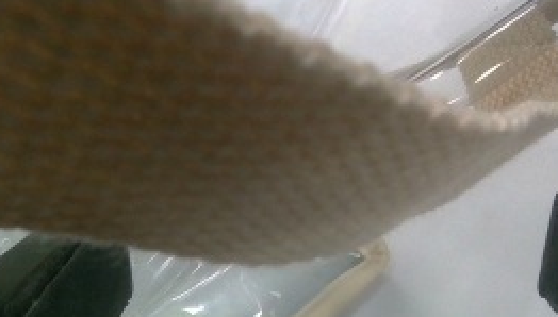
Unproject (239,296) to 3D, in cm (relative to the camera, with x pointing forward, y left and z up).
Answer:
(16.3, 1.4, -5.0)

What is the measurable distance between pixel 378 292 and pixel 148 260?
88 millimetres

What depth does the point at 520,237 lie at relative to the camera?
0.204 metres

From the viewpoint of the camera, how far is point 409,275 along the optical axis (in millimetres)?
183

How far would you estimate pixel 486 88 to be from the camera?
4.74 inches

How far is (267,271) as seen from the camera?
172mm

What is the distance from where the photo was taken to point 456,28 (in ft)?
1.140

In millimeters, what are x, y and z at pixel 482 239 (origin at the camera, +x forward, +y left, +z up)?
(201, -90, -36)

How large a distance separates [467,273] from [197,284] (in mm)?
110

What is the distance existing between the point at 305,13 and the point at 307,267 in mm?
216

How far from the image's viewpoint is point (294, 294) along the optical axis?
6.52 inches

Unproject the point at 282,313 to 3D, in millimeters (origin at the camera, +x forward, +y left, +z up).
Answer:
(160, -1, -55)

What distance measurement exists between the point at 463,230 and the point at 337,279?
71mm

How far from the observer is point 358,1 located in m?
0.359

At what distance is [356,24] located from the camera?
0.331 meters

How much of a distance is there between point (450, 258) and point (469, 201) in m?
0.039

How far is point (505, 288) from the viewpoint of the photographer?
0.603ft

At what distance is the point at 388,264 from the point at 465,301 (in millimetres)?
32
